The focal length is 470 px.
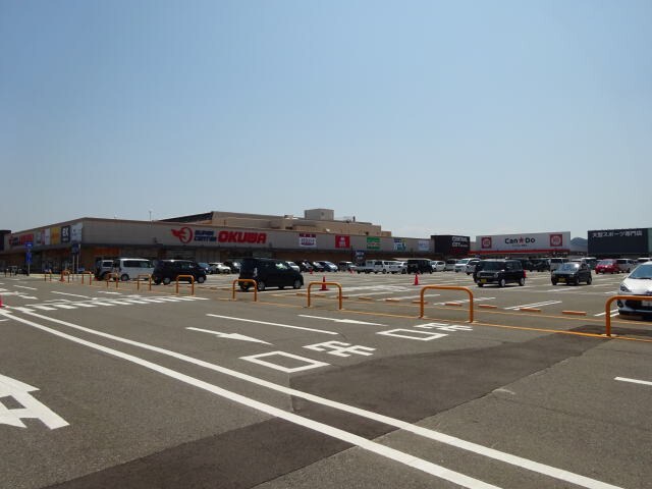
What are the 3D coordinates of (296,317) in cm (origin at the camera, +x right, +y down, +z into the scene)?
(-90, 225, 1445)

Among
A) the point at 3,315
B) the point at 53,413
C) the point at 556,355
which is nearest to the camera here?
the point at 53,413

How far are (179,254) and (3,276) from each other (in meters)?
20.8

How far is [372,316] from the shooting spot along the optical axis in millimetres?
14617

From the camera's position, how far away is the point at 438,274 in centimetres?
5669

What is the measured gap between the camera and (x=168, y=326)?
1270 cm

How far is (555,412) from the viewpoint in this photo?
531 centimetres

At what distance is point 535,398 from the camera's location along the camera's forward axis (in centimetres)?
582

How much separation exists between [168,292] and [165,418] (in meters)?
22.1

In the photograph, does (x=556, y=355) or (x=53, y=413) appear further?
(x=556, y=355)

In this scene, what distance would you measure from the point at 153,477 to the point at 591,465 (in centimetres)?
364

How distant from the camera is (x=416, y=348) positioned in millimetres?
9195

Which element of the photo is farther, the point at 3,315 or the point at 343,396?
the point at 3,315

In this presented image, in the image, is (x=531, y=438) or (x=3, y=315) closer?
(x=531, y=438)

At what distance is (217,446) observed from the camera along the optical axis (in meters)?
4.38

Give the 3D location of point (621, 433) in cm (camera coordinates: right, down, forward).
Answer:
(294, 188, 466)

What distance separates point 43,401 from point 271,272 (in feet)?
69.3

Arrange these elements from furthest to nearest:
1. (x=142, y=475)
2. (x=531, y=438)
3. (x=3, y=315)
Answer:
(x=3, y=315) → (x=531, y=438) → (x=142, y=475)

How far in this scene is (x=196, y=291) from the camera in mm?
27203

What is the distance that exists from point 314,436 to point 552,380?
3.92 metres

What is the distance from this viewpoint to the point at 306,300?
68.4ft

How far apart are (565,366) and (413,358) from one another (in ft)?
8.04

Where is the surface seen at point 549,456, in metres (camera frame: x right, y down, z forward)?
(1.96, 1.87, 4.11)
